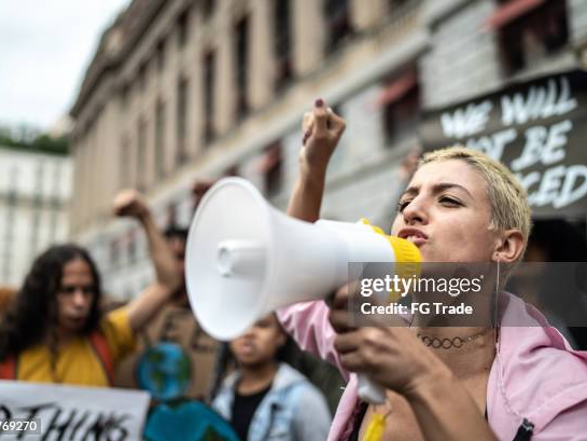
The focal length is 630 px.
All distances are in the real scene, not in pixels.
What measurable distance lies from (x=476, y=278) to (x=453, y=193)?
182mm

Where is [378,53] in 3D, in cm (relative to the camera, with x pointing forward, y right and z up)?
(1127, 151, 297)

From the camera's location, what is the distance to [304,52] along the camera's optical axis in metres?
13.9

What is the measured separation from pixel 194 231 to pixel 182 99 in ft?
71.7

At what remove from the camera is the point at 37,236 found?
29658 mm

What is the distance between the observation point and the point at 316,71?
13.2 meters

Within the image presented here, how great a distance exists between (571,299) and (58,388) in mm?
1689

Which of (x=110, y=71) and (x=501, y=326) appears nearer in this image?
(x=501, y=326)

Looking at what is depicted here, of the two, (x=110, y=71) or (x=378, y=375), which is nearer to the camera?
(x=378, y=375)

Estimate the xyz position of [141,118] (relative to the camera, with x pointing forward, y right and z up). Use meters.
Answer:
(25.70, -6.18, 4.16)

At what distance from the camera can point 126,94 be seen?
28.3 m

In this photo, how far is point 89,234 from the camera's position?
98.6 ft

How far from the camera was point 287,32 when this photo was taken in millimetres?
15398

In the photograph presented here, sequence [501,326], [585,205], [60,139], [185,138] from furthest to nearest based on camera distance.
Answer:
[60,139] → [185,138] → [585,205] → [501,326]

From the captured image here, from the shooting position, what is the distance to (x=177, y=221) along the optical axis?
20113 millimetres

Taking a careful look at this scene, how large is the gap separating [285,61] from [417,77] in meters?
5.67

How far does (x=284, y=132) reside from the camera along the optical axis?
14.2 meters

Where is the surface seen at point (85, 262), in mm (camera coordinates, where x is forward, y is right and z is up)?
(2572, -847, -171)

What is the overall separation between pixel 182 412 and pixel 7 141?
29.1m

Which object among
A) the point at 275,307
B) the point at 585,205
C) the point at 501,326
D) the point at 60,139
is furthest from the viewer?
the point at 60,139

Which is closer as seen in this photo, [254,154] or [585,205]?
[585,205]

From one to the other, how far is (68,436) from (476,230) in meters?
1.59

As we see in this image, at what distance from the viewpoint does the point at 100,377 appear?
7.77ft
